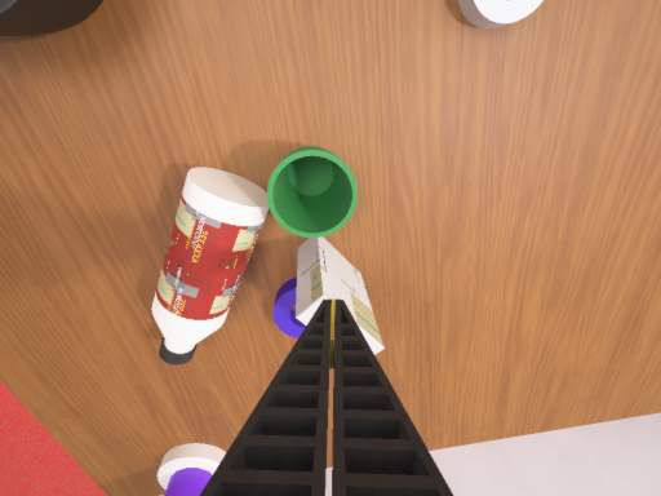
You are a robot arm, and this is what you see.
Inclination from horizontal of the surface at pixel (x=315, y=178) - 0 deg
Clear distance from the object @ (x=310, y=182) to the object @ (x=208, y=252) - 0.7 centimetres
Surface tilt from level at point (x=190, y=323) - 12 deg
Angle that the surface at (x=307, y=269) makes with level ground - 90 deg
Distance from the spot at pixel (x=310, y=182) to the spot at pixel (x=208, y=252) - 9.7 centimetres
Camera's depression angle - 63 deg
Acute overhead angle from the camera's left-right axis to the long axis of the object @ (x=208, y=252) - 65 deg
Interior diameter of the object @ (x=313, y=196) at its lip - 5.0 centimetres
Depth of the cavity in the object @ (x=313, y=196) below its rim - 6.1 centimetres
